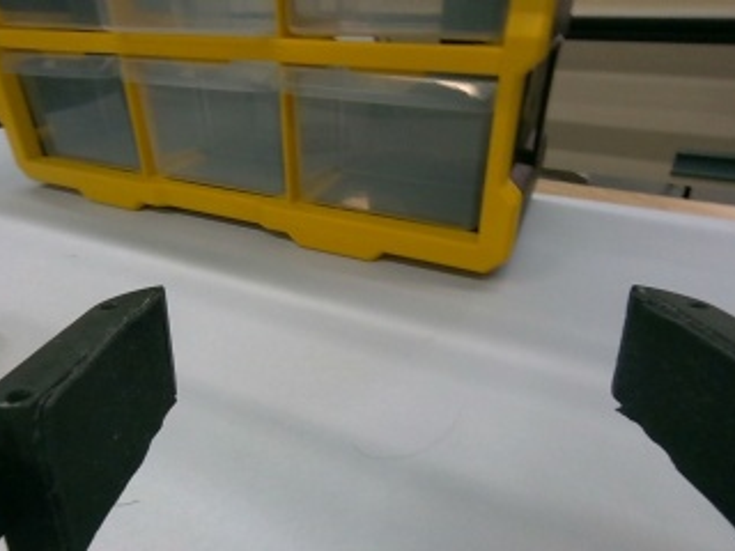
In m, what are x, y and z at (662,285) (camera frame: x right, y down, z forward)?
(0.160, 0.006, 0.276)

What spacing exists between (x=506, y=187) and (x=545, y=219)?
0.386 feet

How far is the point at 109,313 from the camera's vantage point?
7.9 centimetres

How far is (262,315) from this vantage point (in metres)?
0.247

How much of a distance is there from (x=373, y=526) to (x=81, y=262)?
238 millimetres

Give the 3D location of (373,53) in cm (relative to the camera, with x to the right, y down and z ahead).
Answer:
(0.3, -10.8, 24.4)

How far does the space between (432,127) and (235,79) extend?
115mm

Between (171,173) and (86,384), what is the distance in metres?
0.313

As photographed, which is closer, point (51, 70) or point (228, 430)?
point (228, 430)

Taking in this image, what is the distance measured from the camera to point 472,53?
0.225 m

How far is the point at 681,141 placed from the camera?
125.0cm

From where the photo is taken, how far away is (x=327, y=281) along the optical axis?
0.277 meters

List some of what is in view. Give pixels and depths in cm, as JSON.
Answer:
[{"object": "cabinet", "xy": [267, 127], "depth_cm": 30.0}]

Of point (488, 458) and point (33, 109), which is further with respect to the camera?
point (33, 109)

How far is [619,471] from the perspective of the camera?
0.170 metres

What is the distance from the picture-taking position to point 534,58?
0.218 metres

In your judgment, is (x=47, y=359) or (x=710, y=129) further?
(x=710, y=129)

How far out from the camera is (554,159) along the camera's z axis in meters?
1.394
